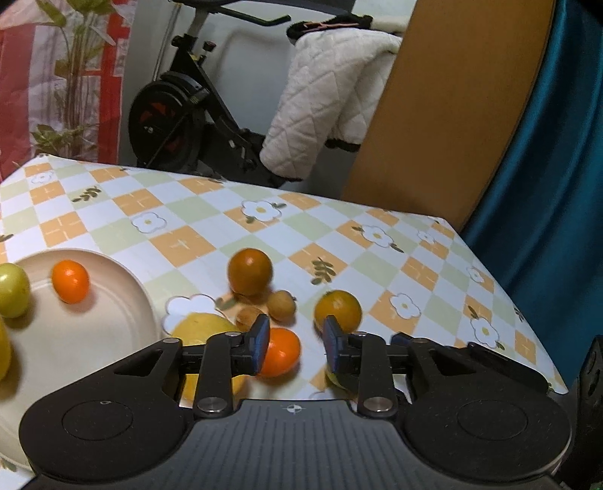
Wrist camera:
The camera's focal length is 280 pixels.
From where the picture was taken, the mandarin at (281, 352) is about 8 in away.
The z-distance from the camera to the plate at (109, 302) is 8 in.
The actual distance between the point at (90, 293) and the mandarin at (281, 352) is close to 7 in.
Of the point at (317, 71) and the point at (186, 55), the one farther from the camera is the point at (186, 55).
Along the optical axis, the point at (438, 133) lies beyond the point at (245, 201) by 4 in.
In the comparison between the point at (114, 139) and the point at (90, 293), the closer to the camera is the point at (90, 293).
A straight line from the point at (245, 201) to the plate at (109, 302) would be 10 in long.
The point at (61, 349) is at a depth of 6 in.
